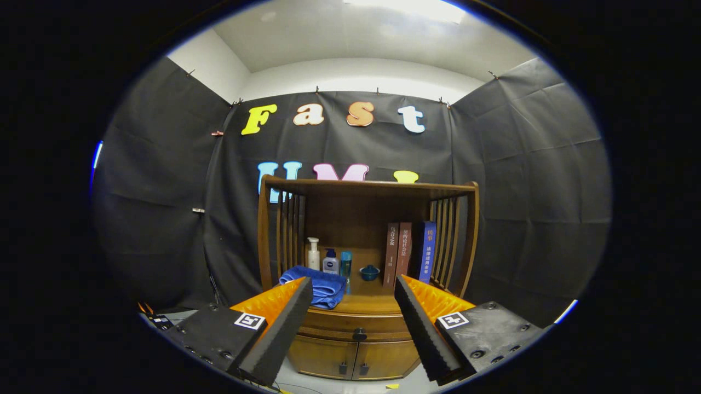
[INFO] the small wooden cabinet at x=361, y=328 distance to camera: 38.6 centimeters
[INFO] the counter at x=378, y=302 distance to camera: 45.3 centimeters
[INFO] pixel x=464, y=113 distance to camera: 107.1 centimeters
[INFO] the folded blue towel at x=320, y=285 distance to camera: 45.2 centimeters
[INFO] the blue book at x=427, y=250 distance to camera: 54.3 centimeters
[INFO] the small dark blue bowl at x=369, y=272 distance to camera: 61.8 centimeters
